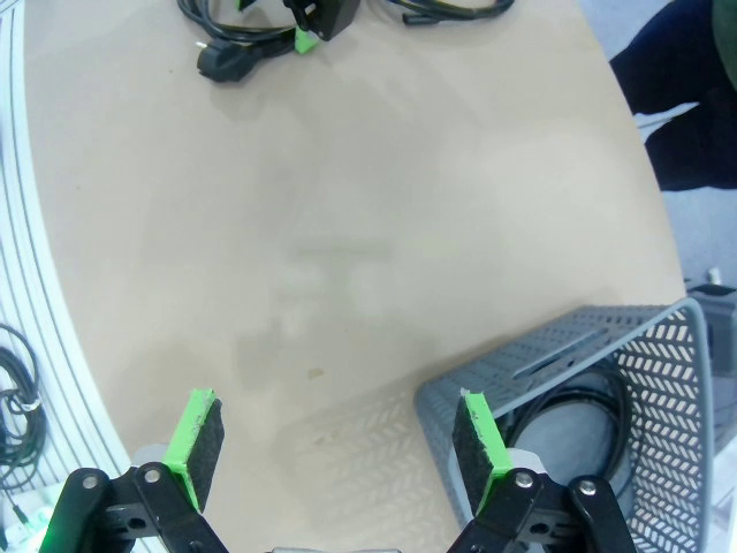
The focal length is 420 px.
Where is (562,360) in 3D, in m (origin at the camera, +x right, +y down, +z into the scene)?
(0.128, 0.048, 0.255)

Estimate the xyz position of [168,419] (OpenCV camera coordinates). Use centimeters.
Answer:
(-16.9, 11.2, 31.5)

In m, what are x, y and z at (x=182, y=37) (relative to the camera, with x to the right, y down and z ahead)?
(-0.169, -0.227, 0.307)

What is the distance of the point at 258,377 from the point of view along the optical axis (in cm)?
32.5

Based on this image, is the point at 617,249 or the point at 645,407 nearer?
the point at 645,407

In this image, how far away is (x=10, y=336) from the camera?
29.1cm

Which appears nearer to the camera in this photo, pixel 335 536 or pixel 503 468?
pixel 503 468

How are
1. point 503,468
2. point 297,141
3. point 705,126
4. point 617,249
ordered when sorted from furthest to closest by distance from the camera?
point 705,126 → point 617,249 → point 297,141 → point 503,468

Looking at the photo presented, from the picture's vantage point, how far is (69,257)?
0.30 meters

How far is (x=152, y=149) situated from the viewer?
12.14 inches

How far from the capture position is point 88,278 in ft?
0.99

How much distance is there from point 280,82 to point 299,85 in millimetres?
17

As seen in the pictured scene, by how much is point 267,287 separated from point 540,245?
239 mm

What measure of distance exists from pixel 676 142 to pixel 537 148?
0.55m

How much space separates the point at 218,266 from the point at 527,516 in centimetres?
29.5

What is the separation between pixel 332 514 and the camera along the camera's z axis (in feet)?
1.10

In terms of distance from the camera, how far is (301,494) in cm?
33.1

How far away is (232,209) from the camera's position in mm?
319

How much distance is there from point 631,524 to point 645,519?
2.1cm

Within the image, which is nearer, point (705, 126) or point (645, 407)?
point (645, 407)

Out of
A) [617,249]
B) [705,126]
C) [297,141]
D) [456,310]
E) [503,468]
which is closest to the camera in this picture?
[503,468]

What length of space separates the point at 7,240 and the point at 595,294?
570mm

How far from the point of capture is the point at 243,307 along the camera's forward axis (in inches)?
12.69
